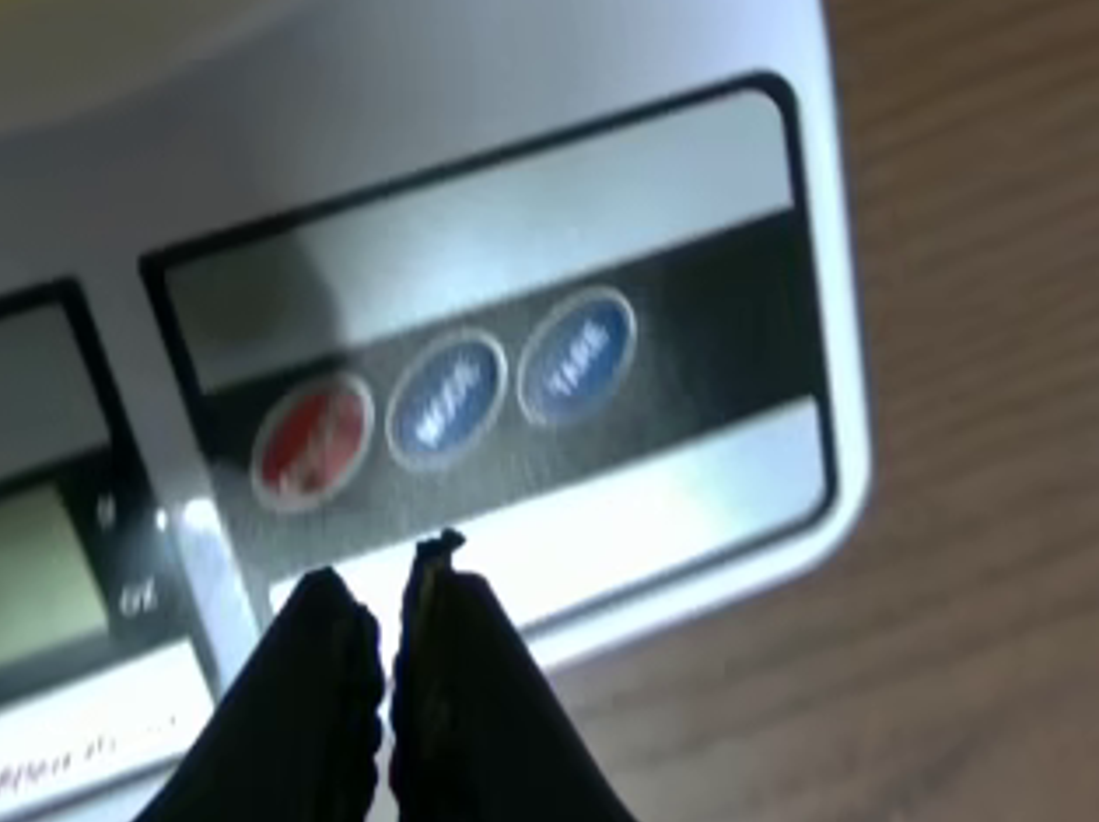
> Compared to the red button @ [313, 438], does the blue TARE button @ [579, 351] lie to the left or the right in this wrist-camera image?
right
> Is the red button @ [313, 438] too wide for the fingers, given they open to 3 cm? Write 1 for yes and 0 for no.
0
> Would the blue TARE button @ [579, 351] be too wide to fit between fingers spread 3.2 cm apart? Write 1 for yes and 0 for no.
0
